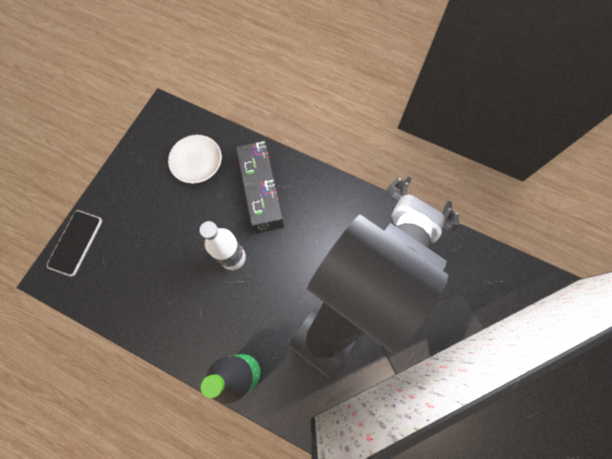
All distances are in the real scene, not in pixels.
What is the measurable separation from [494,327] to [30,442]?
1933mm

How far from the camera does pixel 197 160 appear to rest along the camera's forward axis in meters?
0.980

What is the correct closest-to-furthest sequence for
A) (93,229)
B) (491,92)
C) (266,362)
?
1. (266,362)
2. (93,229)
3. (491,92)

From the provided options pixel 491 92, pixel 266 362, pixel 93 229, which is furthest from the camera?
pixel 491 92

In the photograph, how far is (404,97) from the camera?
6.966 feet

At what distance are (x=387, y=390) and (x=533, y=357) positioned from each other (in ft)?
0.860

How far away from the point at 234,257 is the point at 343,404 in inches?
14.08

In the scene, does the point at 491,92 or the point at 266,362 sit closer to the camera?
the point at 266,362

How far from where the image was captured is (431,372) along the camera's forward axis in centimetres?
61.3

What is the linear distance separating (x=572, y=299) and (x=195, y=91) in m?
2.037

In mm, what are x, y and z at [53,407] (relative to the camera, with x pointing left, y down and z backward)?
(1106, 778, -1694)

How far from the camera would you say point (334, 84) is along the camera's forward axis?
2150 mm

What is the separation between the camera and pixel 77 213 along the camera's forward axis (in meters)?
0.938

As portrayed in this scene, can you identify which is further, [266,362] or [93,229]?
[93,229]

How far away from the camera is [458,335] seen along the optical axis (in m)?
0.849

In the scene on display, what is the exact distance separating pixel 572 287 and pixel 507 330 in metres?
0.210

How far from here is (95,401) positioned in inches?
66.93

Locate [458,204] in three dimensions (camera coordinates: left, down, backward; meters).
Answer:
(-0.763, -0.128, -1.945)

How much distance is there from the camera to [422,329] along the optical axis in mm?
853

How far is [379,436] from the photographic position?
0.427 metres

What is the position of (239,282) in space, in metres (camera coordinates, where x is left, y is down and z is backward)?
(0.154, 0.122, -0.895)

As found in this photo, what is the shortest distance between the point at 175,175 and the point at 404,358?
2.223ft
